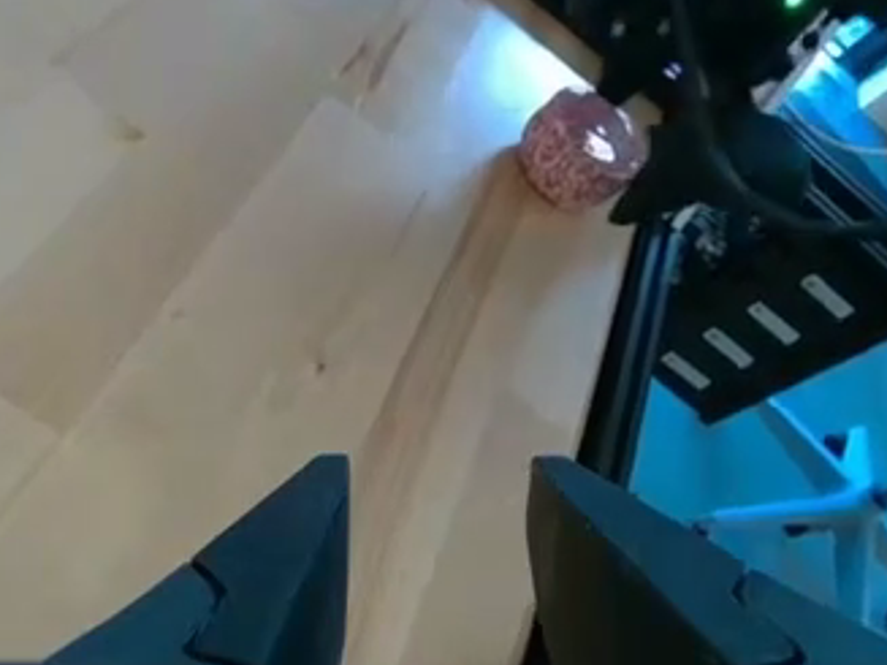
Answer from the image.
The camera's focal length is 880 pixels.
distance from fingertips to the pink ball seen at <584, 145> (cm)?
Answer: 38.9 cm
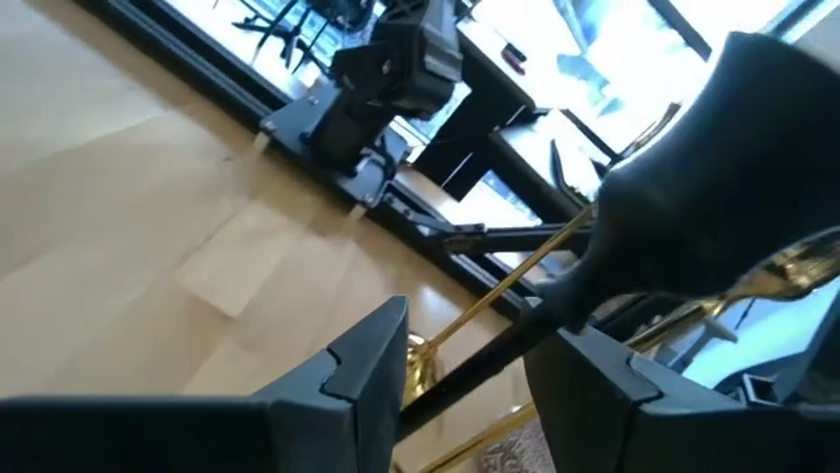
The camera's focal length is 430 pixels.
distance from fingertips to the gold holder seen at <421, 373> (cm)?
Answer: 22.0 cm
